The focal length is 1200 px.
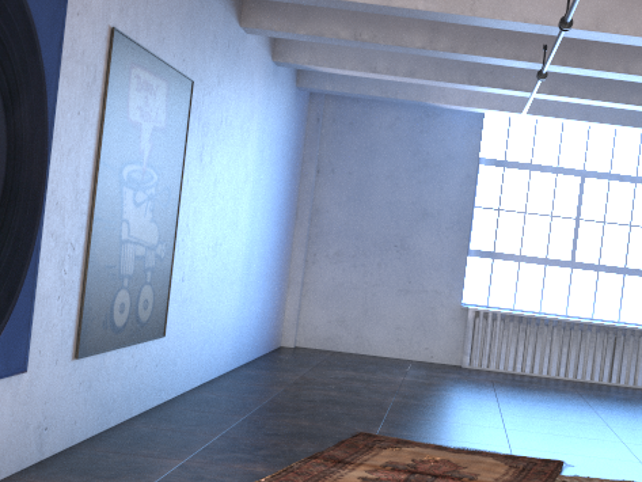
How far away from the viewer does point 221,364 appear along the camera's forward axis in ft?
42.1

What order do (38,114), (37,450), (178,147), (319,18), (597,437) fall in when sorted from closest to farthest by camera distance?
1. (38,114)
2. (37,450)
3. (178,147)
4. (597,437)
5. (319,18)

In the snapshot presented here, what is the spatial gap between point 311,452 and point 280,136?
6891 mm

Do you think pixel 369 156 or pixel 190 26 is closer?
pixel 190 26

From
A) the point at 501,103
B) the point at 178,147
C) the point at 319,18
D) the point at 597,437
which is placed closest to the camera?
the point at 178,147

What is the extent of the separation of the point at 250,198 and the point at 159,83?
4.36m

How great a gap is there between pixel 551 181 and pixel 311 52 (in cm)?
489

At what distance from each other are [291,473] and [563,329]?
9.78 metres

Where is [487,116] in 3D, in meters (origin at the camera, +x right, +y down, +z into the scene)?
(2.39, -1.79, 17.16)

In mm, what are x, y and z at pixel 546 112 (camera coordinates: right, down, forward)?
(2897, -1669, 15368)

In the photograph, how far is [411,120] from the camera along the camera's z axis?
1716 cm

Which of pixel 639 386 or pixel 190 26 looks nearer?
pixel 190 26

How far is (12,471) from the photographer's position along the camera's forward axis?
7003 millimetres

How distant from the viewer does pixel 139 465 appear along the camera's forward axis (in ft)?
24.9

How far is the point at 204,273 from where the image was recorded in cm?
1146

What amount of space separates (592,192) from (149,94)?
9548 millimetres

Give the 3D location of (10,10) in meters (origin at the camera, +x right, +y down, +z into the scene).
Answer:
(-1.51, -1.13, 6.23)

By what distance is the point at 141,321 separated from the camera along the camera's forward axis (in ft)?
30.7

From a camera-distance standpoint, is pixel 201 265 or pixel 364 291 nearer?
pixel 201 265

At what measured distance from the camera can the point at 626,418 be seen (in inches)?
499

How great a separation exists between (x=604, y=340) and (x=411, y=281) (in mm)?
2864

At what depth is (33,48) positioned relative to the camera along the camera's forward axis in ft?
21.6

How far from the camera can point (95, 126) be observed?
7799mm
